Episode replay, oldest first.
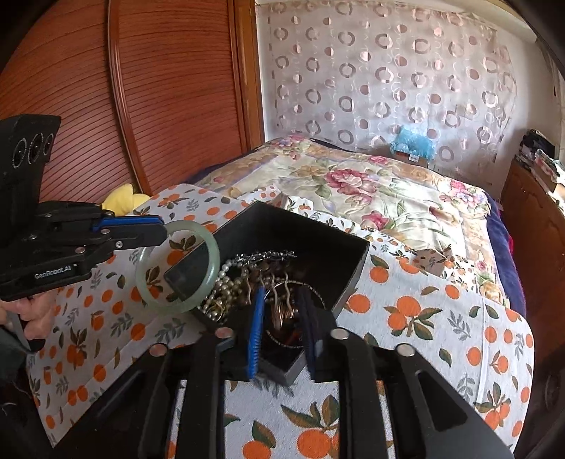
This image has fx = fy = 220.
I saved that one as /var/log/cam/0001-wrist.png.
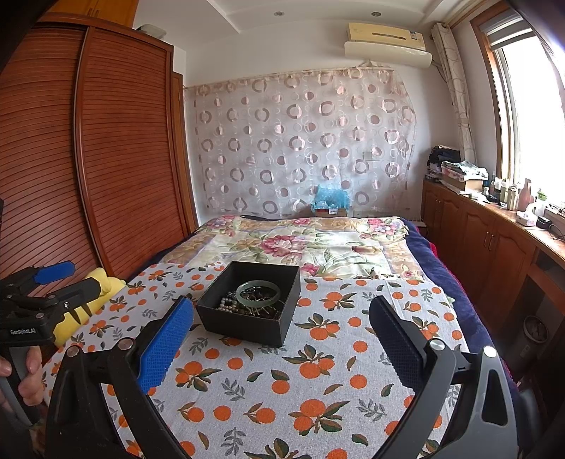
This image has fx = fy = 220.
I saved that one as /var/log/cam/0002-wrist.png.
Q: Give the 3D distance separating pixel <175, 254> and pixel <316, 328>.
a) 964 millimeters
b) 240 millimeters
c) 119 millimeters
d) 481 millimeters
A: a)
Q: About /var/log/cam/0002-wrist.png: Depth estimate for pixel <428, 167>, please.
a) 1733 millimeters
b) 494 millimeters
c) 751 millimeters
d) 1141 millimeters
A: a)
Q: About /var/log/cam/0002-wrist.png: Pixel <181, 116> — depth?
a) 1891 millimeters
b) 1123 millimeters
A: a)
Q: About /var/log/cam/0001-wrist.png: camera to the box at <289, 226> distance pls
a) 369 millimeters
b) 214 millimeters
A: b)
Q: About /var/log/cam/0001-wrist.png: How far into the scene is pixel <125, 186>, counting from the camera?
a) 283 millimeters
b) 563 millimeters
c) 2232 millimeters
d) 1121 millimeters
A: b)
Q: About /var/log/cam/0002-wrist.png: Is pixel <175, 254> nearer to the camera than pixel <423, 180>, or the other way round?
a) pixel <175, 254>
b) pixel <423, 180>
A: a)
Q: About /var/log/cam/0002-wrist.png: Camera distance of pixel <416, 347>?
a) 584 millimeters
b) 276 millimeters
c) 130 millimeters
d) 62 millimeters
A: d)
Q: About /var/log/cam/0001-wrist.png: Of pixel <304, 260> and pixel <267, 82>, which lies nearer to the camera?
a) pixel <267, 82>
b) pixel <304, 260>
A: b)
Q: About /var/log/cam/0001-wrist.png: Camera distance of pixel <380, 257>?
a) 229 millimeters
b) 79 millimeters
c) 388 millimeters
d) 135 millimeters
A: a)
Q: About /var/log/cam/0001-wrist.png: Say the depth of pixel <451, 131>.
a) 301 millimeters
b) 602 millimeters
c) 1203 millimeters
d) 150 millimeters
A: c)
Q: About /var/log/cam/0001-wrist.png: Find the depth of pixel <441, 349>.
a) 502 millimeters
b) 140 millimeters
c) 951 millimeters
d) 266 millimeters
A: b)
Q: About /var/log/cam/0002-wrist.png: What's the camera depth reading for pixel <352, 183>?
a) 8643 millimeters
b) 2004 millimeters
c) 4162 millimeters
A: b)
